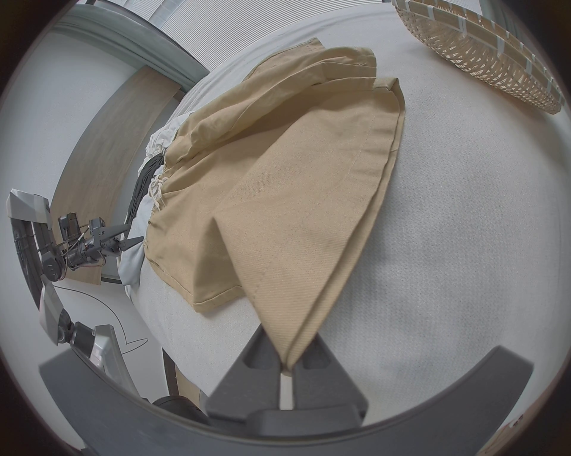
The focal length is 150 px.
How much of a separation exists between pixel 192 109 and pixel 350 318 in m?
0.74

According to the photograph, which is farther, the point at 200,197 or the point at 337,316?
the point at 200,197

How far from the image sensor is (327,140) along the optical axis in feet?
0.34

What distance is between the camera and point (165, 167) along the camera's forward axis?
30.9 cm

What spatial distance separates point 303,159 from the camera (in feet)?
0.33

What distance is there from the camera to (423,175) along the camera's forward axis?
7.5 centimetres

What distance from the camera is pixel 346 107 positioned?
0.11 m

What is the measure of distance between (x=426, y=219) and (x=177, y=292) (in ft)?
0.93

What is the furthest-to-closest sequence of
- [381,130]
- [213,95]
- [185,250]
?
[213,95]
[185,250]
[381,130]

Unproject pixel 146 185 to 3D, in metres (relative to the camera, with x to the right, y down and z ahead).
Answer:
(-0.433, -0.133, 0.369)

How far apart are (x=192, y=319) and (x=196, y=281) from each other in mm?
91

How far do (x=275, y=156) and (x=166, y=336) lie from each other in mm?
312

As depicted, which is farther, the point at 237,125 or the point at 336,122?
the point at 237,125

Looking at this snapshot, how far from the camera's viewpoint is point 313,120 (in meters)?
0.11

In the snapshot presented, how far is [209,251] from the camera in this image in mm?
95

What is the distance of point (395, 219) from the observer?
81mm

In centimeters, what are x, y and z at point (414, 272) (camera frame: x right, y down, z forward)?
(7.3, 2.5, 6.9)

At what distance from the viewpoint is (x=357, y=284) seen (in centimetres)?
8.4

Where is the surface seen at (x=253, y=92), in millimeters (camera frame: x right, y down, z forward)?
(-40, -173, 154)

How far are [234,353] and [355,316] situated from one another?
117 millimetres

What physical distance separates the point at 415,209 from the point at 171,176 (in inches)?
14.09

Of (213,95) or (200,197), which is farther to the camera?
(213,95)

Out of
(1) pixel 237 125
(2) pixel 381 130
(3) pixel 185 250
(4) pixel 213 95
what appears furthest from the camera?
(4) pixel 213 95
